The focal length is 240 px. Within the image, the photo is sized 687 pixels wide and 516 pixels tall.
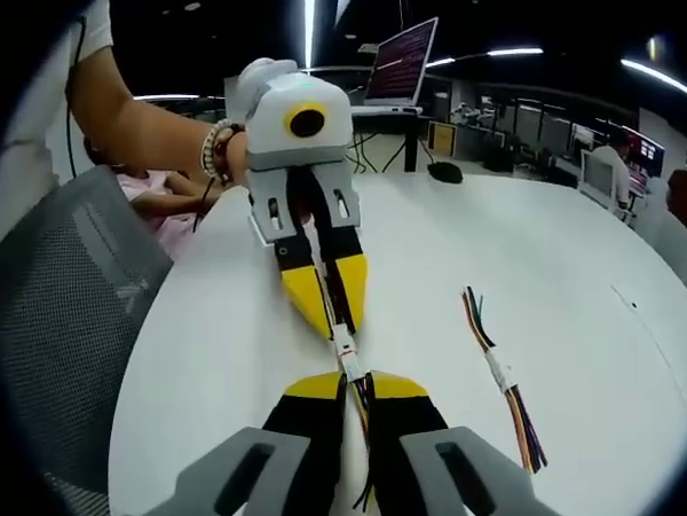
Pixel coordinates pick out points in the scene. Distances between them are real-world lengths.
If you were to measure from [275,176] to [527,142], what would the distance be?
17.666 feet

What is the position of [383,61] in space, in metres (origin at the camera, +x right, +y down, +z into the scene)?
(0.112, -0.592, 0.542)

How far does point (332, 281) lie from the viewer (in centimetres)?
15.9

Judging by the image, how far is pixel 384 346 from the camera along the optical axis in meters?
0.159

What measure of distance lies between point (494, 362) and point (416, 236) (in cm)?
17.9

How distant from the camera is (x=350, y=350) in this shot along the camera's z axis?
0.137 m

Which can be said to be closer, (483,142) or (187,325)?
(187,325)

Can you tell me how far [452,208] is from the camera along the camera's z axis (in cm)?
35.4

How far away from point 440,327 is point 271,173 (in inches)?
6.71

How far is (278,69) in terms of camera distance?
128 mm

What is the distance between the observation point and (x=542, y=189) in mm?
504

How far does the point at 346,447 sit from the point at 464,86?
5.702 metres

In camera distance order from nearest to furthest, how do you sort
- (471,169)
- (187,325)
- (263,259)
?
(187,325) < (263,259) < (471,169)

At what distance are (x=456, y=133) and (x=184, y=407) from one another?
4829 millimetres

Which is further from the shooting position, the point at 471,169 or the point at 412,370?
the point at 471,169

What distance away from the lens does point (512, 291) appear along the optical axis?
0.193 m

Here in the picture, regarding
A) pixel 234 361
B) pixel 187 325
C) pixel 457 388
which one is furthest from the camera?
pixel 187 325

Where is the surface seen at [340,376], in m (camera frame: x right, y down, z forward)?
(-0.002, 0.058, 0.109)

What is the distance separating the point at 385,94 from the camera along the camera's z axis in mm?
528

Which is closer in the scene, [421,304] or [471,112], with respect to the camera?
[421,304]

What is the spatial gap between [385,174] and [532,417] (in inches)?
19.77

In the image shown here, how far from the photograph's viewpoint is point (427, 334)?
6.47 inches

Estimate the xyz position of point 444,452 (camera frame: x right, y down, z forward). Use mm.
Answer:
(28, 54, 47)
